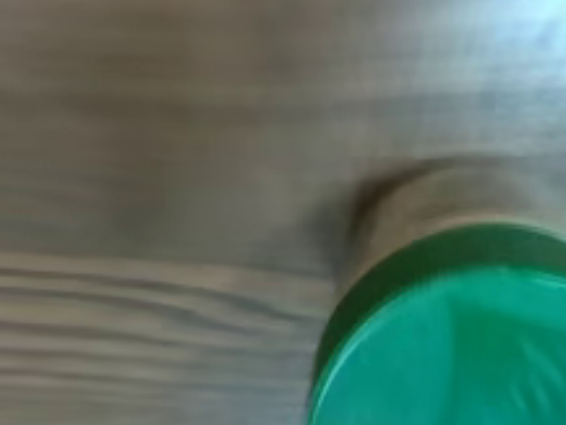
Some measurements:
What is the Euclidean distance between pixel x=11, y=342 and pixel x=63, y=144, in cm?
About 6 centimeters.
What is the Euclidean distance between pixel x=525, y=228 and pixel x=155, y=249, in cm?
About 11 centimeters.
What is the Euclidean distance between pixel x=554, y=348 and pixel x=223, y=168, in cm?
About 11 centimeters.
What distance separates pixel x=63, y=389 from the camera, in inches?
About 10 inches.
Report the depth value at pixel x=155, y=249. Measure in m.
About 0.23 meters.
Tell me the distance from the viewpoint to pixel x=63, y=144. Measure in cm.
About 23 centimeters.
